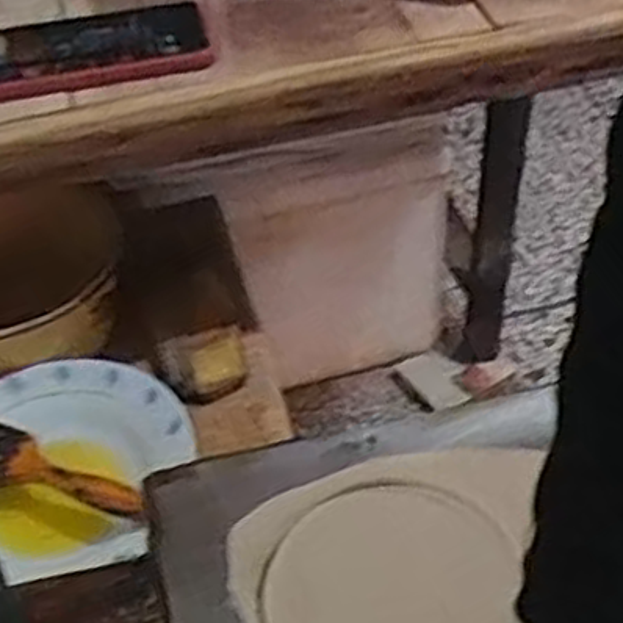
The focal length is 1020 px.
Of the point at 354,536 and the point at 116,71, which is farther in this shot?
the point at 116,71

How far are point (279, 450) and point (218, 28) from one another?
1.009 feet

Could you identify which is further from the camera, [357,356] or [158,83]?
[357,356]

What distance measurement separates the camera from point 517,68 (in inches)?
26.77

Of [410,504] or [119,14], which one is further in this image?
[119,14]

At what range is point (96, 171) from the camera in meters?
0.646

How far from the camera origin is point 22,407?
0.751m

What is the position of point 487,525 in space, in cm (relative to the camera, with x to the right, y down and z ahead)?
(8.5, 10.3, 49.5)

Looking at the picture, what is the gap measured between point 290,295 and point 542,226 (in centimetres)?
54.8

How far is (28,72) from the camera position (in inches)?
25.57

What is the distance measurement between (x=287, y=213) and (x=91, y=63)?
1.756ft

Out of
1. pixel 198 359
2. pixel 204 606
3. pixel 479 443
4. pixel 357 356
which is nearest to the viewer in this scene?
pixel 204 606

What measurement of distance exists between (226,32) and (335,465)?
0.318 metres

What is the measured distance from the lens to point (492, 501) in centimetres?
50.3

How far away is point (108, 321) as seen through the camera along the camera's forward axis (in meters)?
0.783

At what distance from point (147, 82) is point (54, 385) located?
253mm

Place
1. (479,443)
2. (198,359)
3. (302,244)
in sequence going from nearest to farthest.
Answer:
(479,443) < (198,359) < (302,244)

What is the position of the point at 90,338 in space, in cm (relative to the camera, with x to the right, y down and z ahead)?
(-17.0, 2.1, 78.3)

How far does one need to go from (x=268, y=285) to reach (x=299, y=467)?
71.4 cm

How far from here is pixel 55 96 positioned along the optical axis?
642mm

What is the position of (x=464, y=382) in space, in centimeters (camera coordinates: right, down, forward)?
(20.7, 9.7, 139.6)

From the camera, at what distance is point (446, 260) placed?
131.4 cm

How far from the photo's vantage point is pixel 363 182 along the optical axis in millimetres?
1192
